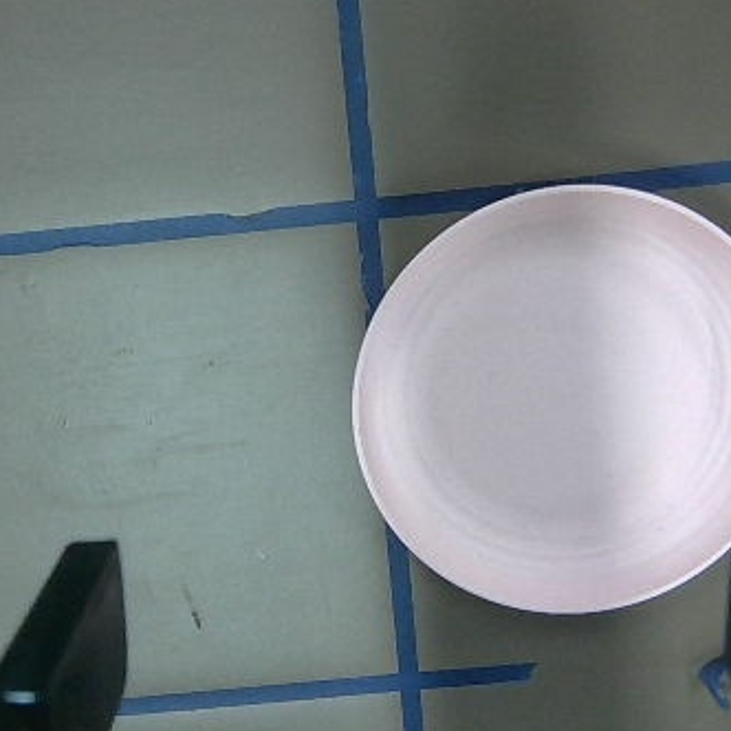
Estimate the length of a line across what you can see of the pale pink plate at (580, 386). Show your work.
Physical size ≈ 19.7 cm
Edge pixels: (576, 186), (576, 611)
Size in pixels = 611 - 186 = 425 px
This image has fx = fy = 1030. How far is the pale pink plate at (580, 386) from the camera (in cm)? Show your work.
Depth = focal length · physical size / size in pixels = 1030 · 19.7 / 425 = 47.7 cm
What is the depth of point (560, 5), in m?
0.444
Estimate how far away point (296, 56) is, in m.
0.448
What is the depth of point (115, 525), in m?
0.498
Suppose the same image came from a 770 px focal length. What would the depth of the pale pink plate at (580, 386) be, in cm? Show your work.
Depth = focal length · physical size / size in pixels = 770 · 19.7 / 425 = 35.7 cm
